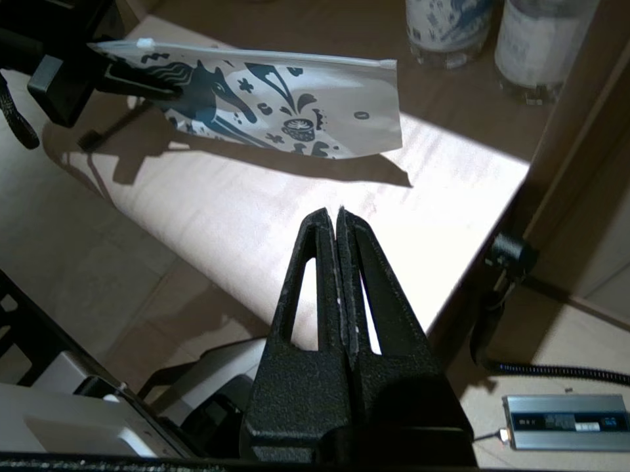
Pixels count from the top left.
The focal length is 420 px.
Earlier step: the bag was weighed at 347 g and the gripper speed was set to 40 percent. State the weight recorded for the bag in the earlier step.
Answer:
The bag was weighed at 347 g.
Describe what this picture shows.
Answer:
A black two-fingered gripper points over a light wooden surface where another black gripper holds a patterned zip bag, with two clear containers at the back and a silver box with a coiled cable off to the side.
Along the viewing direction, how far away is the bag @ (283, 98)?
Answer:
0.275 m
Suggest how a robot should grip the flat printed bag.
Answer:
Pinch an edge gently, without tearing it.
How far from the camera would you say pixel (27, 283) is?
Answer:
1.401 m
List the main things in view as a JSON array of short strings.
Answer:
["black gripper fingers", "patterned zip bag", "wooden table", "clear containers", "coiled black cable", "silver box", "floor"]
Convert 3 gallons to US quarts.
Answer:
3 US gallons is 12 US quarts.
